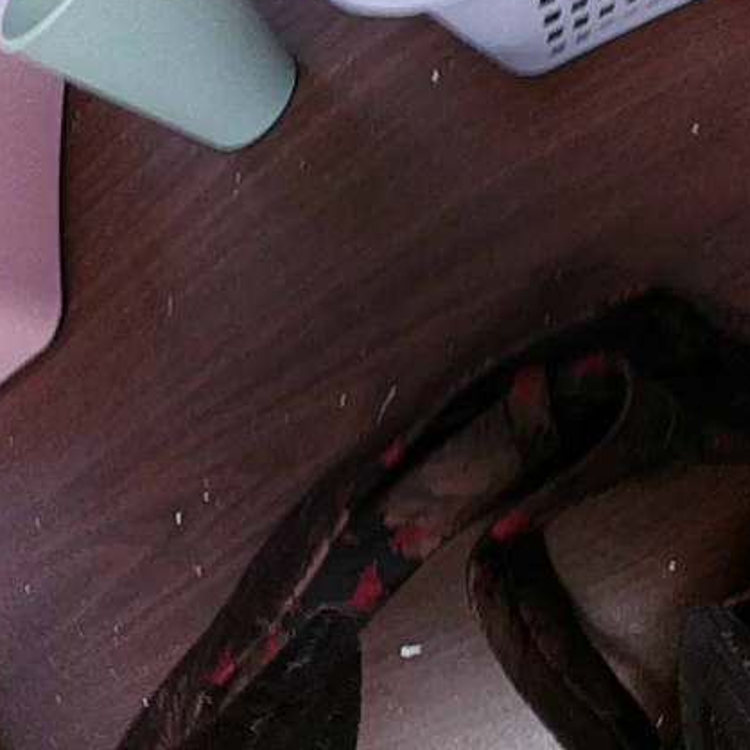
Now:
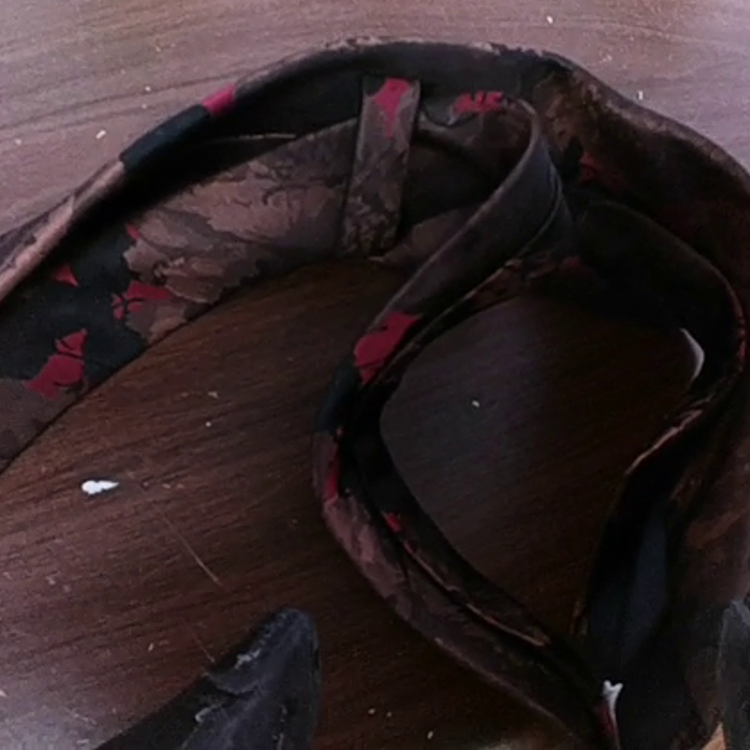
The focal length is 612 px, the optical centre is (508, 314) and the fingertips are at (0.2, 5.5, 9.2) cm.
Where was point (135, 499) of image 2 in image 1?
[436, 655]
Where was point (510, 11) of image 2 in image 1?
[653, 138]
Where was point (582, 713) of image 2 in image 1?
out of view
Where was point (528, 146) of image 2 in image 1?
[626, 397]
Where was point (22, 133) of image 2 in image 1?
[287, 408]
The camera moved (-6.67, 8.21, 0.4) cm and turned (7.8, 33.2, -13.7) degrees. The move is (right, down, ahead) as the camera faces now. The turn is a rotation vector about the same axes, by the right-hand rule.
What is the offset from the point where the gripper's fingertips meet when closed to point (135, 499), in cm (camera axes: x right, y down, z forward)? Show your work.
Match in image 1: (436, 655)
Lens distortion: too large to triangulate
Depth by eye ≈ 12.3 cm
Right of the camera ≈ -8.9 cm
Down from the camera ≈ 4.4 cm
Offset = (right, down, depth) - fingertips = (-8.9, 4.4, 12.3) - (0.2, 5.5, 9.2) = (-9.1, -1.1, 3.1) cm
Would the fingertips close on that exact spot? no
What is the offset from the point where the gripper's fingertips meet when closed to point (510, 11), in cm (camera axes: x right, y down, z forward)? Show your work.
Match in image 1: (653, 138)
Lens distortion: too large to triangulate
Depth by eye ≈ 21.9 cm
Right of the camera ≈ 0.1 cm
Down from the camera ≈ -11.9 cm
Offset = (right, down, depth) - fingertips = (0.1, -11.9, 21.9) - (0.2, 5.5, 9.2) = (-0.1, -17.4, 12.7) cm
Would the fingertips close on that exact spot? no
